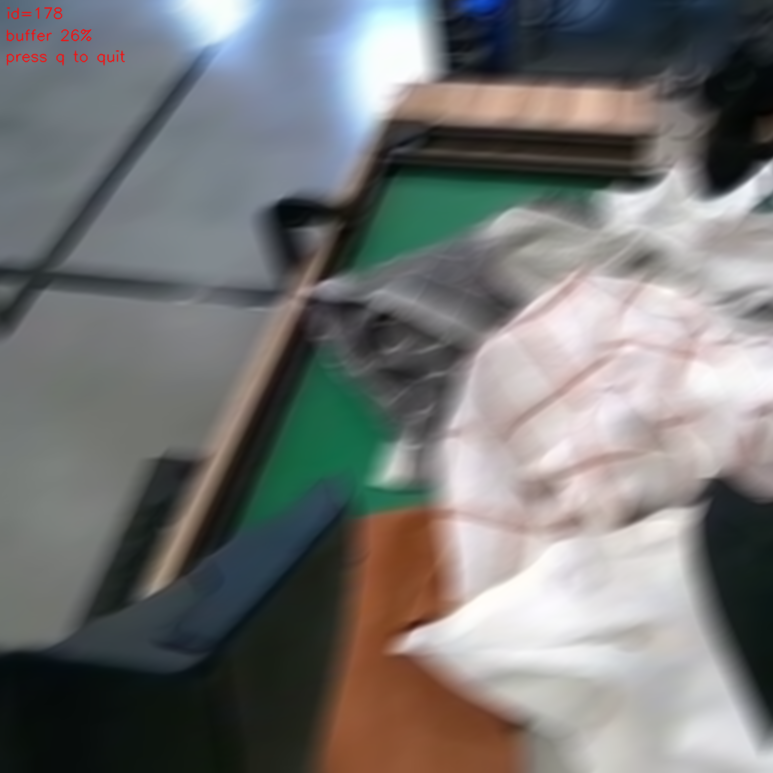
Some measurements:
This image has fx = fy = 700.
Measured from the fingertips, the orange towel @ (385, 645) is 35.9 centimeters away.
